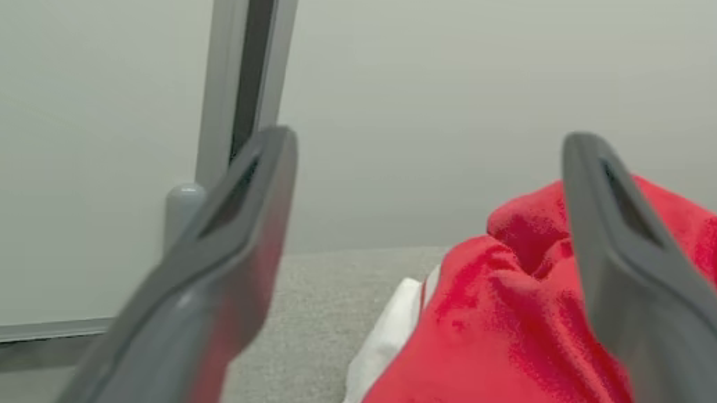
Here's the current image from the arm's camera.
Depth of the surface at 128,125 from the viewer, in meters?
0.660

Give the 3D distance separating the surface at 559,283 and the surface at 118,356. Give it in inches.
7.3

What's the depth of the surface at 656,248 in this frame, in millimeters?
83

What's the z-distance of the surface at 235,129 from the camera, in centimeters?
70.0

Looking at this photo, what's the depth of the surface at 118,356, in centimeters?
7.3

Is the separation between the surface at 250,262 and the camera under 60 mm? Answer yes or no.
No.

